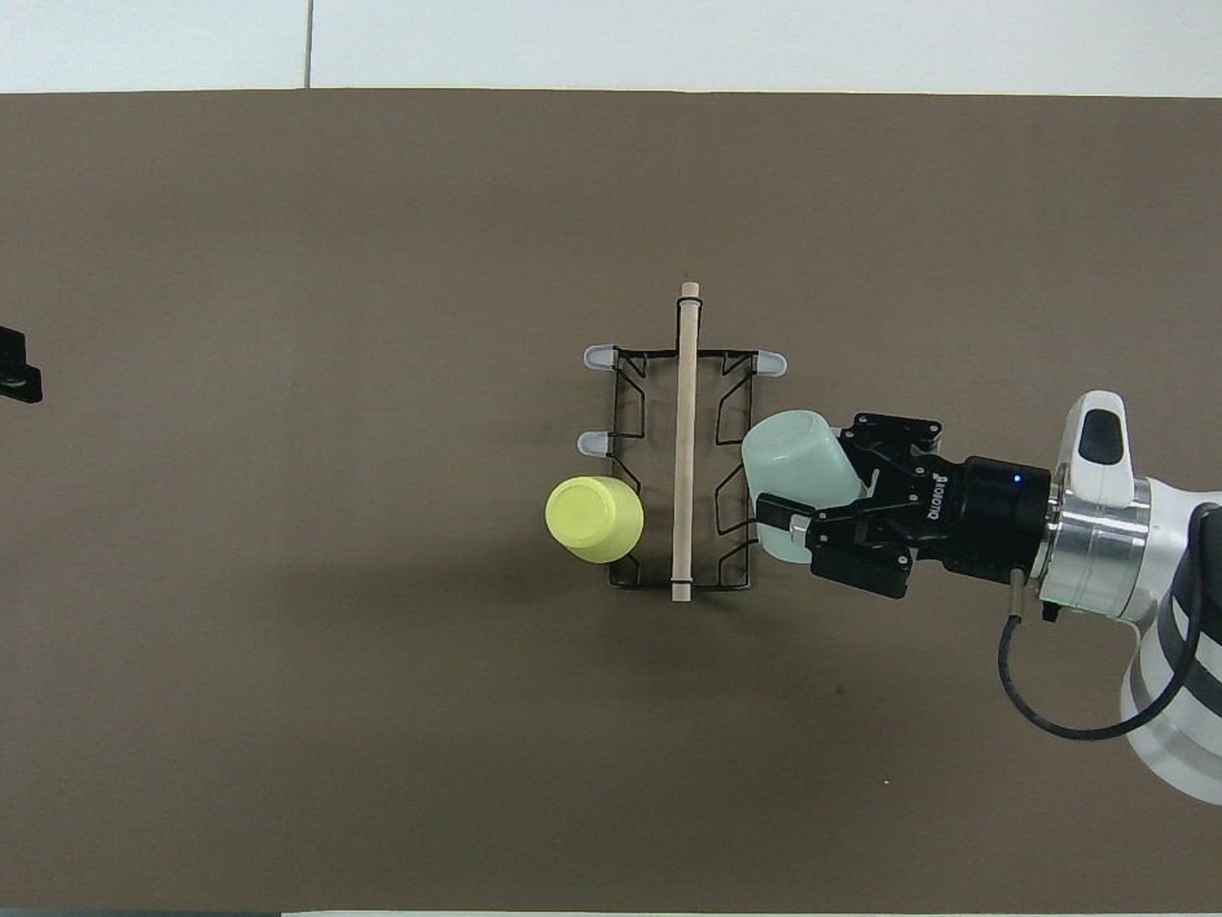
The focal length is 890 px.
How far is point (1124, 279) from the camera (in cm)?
87.9
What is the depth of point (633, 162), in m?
0.891
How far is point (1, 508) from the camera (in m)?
0.851
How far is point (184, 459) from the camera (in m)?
0.852
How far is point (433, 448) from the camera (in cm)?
85.7
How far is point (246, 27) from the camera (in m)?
0.911
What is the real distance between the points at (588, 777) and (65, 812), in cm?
47.9
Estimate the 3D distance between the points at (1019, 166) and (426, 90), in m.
0.602
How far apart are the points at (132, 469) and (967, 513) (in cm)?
76.8
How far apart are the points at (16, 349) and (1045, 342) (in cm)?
82.8
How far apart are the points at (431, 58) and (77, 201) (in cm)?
38.1
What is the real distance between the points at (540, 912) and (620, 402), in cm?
47.9
